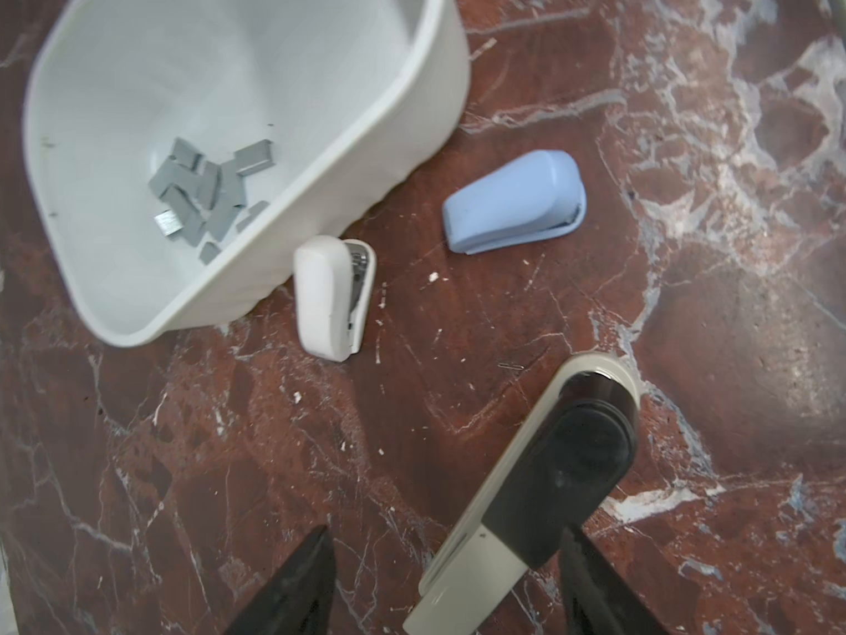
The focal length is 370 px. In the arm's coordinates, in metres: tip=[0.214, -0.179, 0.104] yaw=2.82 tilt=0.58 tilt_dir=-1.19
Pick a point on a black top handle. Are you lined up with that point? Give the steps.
Black top handle: at (550, 461)
Going straight down, the gripper lands at: (518, 438)
Gap right in the picture ≈ 0.021 m
Gap up in the picture ≈ 0.010 m, ignoring height (the point only appears below the landing spot because of the viewpoint)
Picture right, in the arm's axes = (cos(yaw), sin(yaw)) = (cos(2.82), sin(2.82)) = (-0.949, 0.316)
Picture up, in the arm's axes = (-sin(yaw), cos(yaw)) = (-0.316, -0.949)
Move = gap right · picture right + gap up · picture up = 0.021 · (-0.949, 0.316) + 0.010 · (-0.316, -0.949) = (-0.023, -0.003) m
Target = tip + move = (0.214, -0.179) + (-0.023, -0.003) = (0.191, -0.182) m
Distance to move = √((-0.023)² + (-0.003)²) = 0.023 m
Lined up (within 0.02 m)? 0.023 ≥ 0.02, so no
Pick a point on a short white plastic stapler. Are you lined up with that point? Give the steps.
Short white plastic stapler: at (328, 297)
Going straight down, the gripper lands at: (518, 438)
Gap right in the picture ≈ -0.087 m
Gap up in the picture ≈ 0.064 m
Picture right, in the arm's axes = (cos(yaw), sin(yaw)) = (cos(2.82), sin(2.82)) = (-0.949, 0.316)
Picture up, in the arm's axes = (-sin(yaw), cos(yaw)) = (-0.316, -0.949)
Move = gap right · picture right + gap up · picture up = -0.087 · (-0.949, 0.316) + 0.064 · (-0.316, -0.949) = (0.062, -0.088) m
Target = tip + move = (0.214, -0.179) + (0.062, -0.088) = (0.276, -0.267) m
Distance to move = √(0.062² + (-0.088)²) = 0.108 m
Lined up (within 0.02 m)? 0.108 ≥ 0.02, so no
